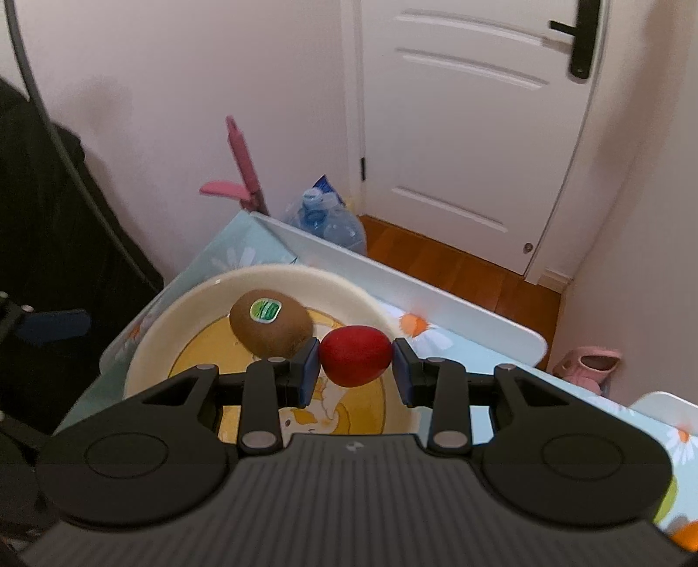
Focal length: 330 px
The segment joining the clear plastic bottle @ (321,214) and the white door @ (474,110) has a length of 58.6 centimetres.
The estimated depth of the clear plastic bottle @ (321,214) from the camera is 84.9 centimetres.
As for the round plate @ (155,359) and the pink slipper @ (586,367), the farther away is the pink slipper.
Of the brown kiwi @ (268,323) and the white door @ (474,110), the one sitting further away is the white door.
